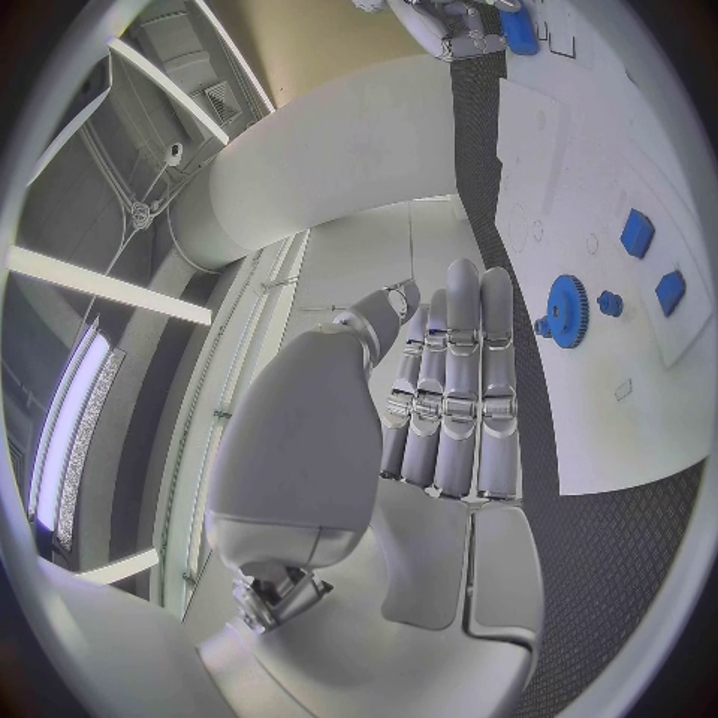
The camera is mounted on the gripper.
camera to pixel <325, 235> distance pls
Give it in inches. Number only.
56.0
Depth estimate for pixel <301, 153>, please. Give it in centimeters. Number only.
80.9
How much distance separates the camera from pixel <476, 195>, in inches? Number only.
14.4
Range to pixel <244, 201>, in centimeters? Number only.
103.9
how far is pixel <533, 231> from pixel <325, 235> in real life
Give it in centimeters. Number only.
147.7
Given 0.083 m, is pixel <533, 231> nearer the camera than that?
no
